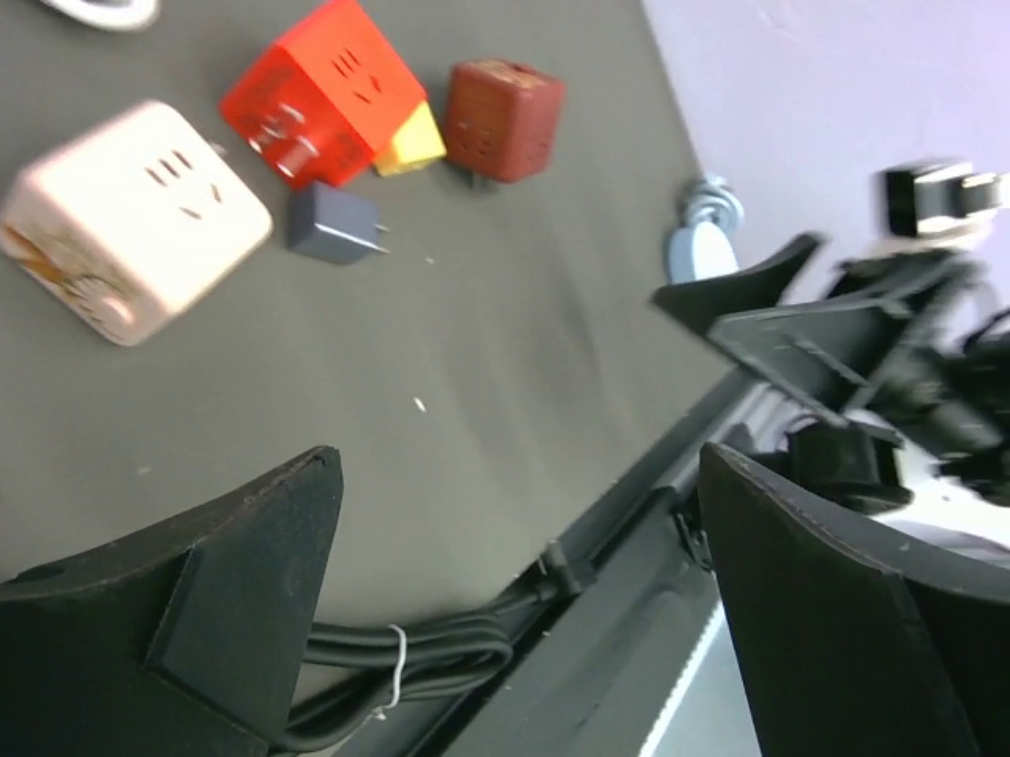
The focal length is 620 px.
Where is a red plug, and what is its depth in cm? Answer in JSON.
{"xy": [327, 95], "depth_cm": 25.9}
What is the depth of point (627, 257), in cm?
55.9
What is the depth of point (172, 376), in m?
0.244
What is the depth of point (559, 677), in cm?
37.3
